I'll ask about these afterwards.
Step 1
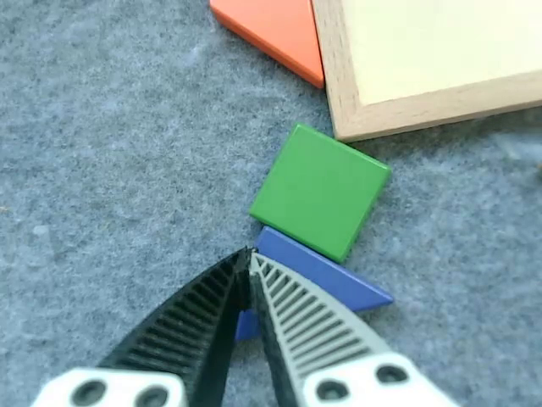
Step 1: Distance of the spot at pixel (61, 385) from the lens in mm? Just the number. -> 71
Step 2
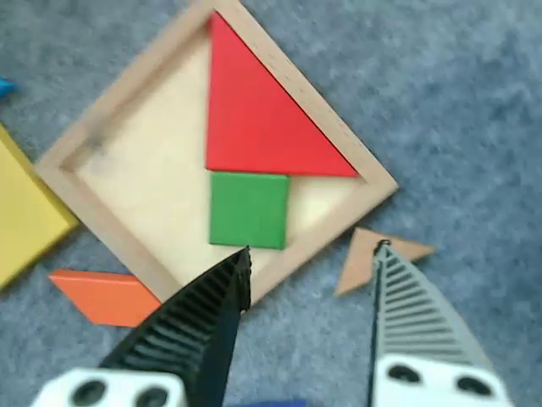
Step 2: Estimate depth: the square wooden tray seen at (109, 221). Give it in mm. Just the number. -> 187
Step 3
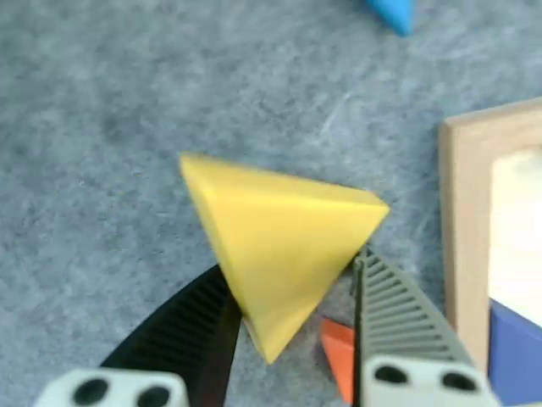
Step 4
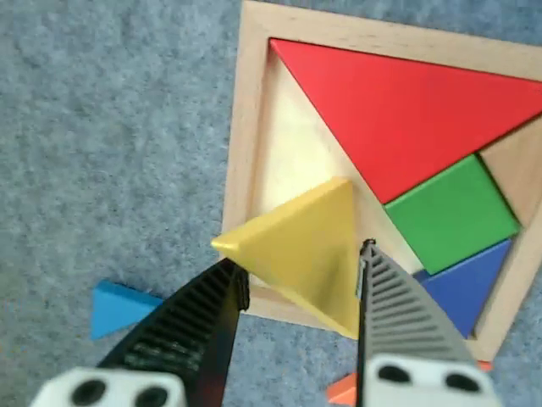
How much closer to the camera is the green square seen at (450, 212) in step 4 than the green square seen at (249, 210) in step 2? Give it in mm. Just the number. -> 36
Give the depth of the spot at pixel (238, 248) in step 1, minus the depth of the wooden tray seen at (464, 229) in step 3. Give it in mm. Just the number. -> 31
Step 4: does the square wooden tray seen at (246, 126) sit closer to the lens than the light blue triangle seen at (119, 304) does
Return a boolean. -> True
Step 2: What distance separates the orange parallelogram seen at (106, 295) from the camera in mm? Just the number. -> 192
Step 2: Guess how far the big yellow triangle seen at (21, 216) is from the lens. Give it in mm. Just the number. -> 189
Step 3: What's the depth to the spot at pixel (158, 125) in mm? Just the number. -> 103
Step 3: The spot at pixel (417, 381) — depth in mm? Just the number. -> 71
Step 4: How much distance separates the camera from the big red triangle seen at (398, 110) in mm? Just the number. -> 127
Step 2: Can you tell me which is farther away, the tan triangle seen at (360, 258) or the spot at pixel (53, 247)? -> spot at pixel (53, 247)
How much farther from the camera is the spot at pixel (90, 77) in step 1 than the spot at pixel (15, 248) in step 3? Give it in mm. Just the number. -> 29
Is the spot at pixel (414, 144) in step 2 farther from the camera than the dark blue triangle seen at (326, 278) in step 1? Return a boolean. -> True
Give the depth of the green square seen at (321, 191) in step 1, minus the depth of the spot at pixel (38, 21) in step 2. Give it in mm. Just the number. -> -56
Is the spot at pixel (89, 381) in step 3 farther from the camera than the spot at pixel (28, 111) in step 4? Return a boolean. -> False
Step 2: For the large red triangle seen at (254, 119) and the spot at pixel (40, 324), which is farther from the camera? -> spot at pixel (40, 324)
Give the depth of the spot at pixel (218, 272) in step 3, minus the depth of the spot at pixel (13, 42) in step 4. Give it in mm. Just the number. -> -31
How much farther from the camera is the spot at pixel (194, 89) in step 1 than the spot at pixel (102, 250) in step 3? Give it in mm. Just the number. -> 23
